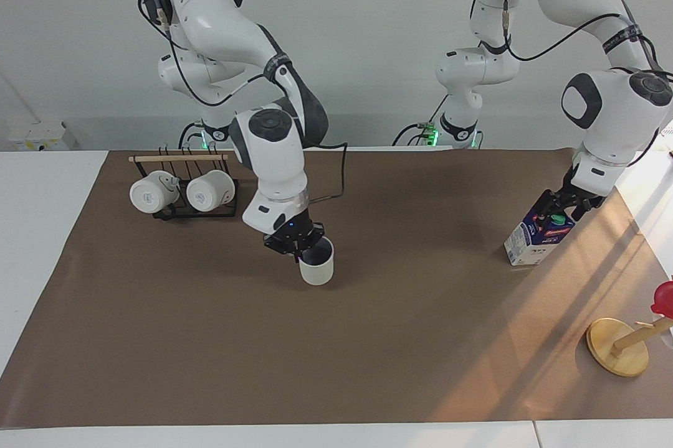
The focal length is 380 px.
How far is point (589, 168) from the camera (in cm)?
69.5
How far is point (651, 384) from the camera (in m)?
0.845
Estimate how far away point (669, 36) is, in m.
1.636
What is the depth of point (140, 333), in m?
0.882
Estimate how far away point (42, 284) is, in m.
0.950
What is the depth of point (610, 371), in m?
0.849
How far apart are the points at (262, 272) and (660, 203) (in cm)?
119.2
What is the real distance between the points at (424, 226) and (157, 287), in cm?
72.1
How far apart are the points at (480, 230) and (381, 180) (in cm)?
32.7
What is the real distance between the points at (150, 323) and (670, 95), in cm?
110.2
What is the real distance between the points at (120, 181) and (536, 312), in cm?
121.3
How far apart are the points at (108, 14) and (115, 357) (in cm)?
131.6
